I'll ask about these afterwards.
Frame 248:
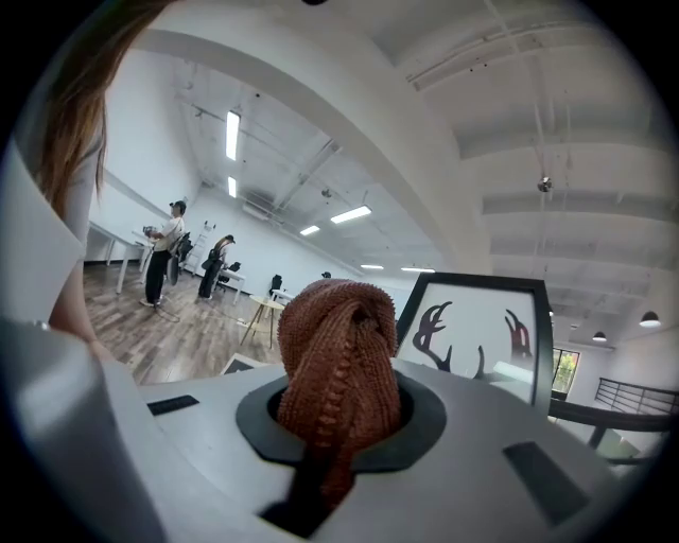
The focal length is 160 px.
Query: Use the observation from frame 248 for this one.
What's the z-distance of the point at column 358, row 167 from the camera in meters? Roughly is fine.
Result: 2.9
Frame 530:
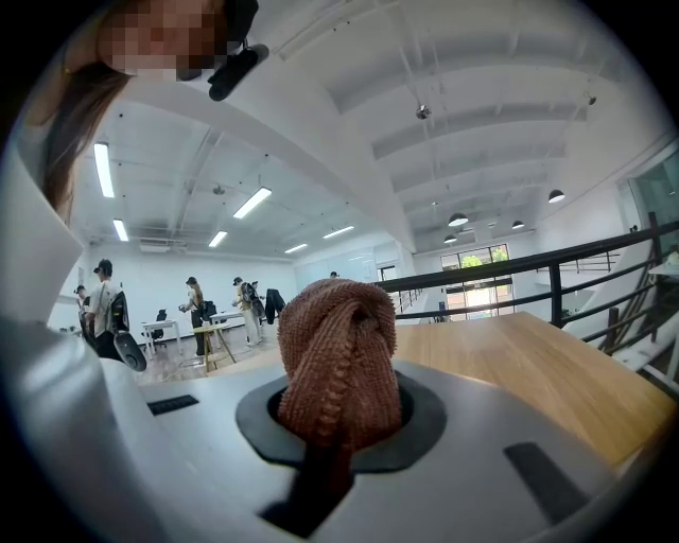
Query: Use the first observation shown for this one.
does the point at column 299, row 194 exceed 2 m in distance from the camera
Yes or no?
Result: yes
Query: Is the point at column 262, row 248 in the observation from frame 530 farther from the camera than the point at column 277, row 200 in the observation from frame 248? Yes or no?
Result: yes
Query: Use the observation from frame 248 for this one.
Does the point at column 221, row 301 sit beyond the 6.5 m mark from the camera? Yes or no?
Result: no
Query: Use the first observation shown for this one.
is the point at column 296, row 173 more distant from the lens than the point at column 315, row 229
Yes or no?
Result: no
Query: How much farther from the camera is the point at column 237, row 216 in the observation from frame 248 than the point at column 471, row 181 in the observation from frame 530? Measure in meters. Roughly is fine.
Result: 1.8
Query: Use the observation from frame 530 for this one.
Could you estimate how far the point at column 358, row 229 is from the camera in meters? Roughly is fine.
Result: 6.3
